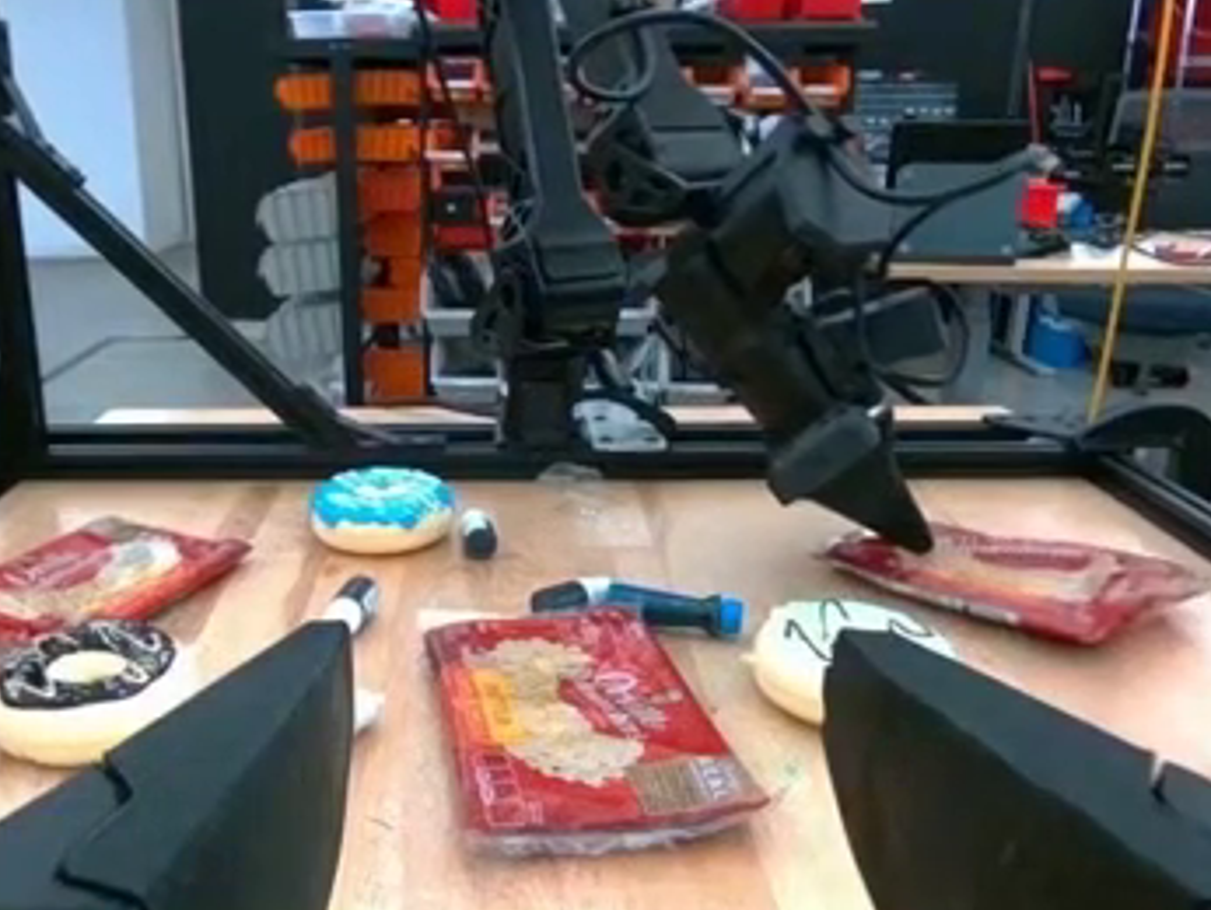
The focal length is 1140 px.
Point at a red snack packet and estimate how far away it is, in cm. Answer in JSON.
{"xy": [596, 768], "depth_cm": 40.7}
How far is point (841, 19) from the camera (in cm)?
214.7
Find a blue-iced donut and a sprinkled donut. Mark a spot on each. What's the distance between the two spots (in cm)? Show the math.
Blue-iced donut: at (379, 505), depth ≈ 64.0 cm
Sprinkled donut: at (85, 691), depth ≈ 44.3 cm
Offset across the image ≈ 11.9 cm
Depth offset = 64.0 − 44.3 = 19.7 cm
Total distance = √(offset across the image² + depth offset²) = √(11.9² + 19.7²) = 23.0 cm
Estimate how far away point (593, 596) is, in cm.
54.6
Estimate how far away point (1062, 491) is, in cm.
72.1
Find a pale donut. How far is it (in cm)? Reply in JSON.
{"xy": [792, 652], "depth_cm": 46.7}
